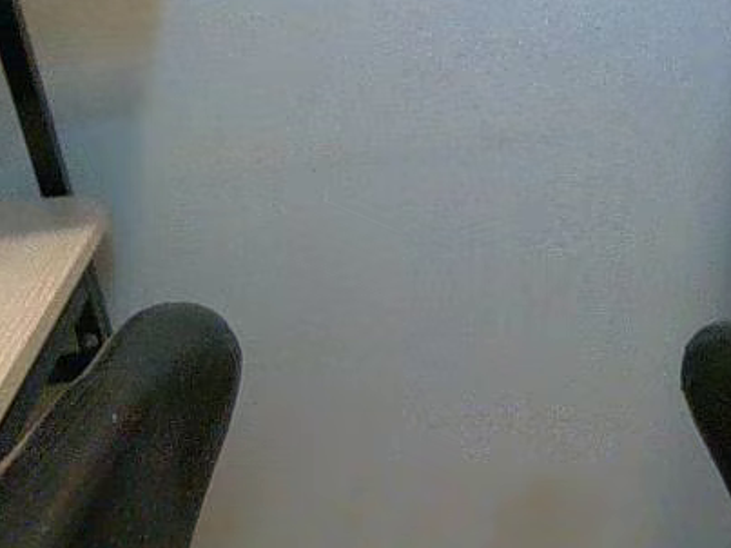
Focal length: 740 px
(1) What's the depth of the spot at pixel x=715, y=129 in this frame (mm)? Number only.
Solution: 649
(2) I'd like the distance from the camera to the spot at pixel x=124, y=147. I need it in mm. Number only.
Solution: 599
(3) What is the direct line distance between the blue wall at pixel x=456, y=182 and the spot at pixel x=124, y=147 (mm)? Number only.
Solution: 274
(4) What depth does the camera see the blue wall at pixel x=456, y=182 at (mm)? Number only.
Solution: 646
(5) Which is nearest the camera out of the spot at pixel x=403, y=187 and the spot at pixel x=399, y=405?
Solution: spot at pixel x=403, y=187
